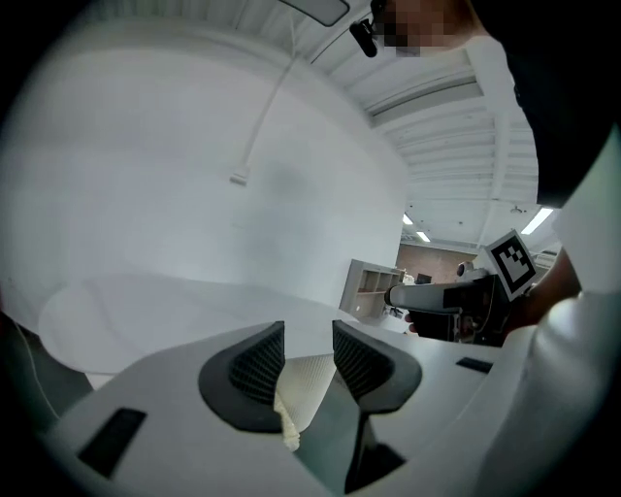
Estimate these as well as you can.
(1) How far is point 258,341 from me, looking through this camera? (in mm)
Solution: 73
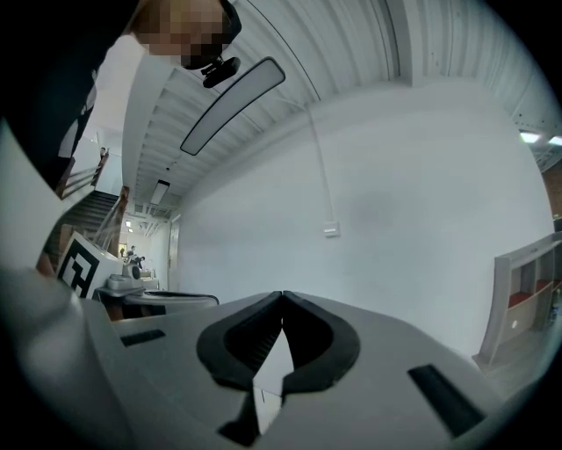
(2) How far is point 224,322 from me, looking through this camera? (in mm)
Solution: 59
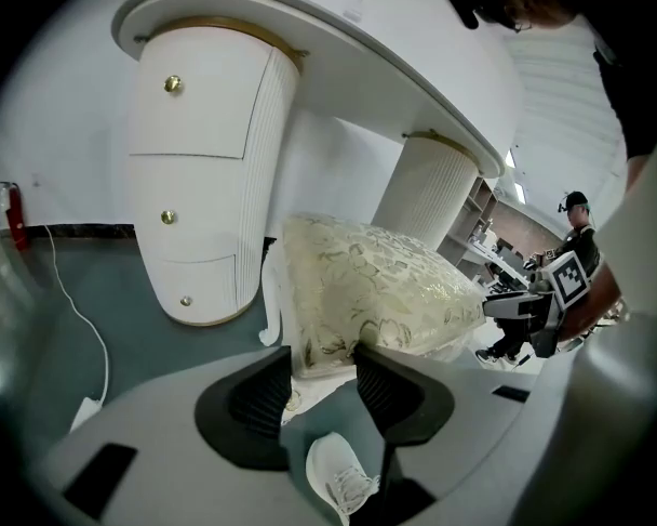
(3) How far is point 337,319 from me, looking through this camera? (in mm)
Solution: 104
